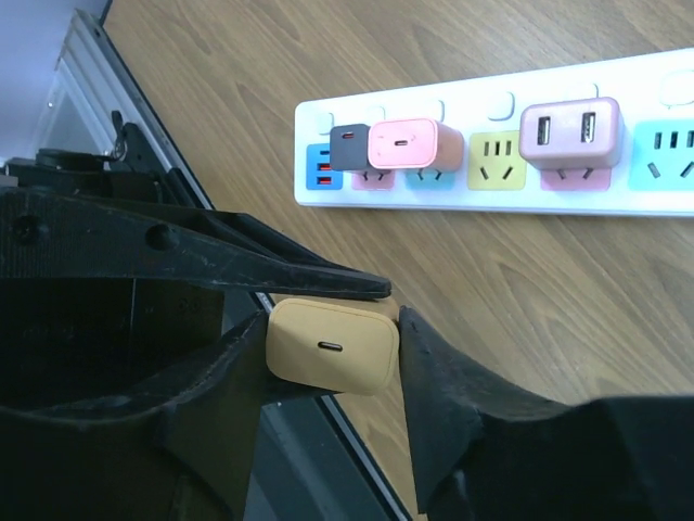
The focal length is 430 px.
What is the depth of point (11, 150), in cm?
64.3
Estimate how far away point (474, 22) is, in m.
0.28
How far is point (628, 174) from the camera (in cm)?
21.4
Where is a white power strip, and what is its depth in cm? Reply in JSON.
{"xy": [652, 87], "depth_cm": 20.5}
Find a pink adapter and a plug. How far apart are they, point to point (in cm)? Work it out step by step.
Pink adapter: pixel (401, 143), depth: about 23.7 cm
Plug: pixel (323, 344), depth: about 13.9 cm
Gap in the image plane: about 10.0 cm
Depth gap = 23.7 - 13.9 = 9.8 cm
Distance = sqrt(gap in the image plane^2 + depth gap^2) = sqrt(10.0^2 + 9.8^2) = 14.0 cm
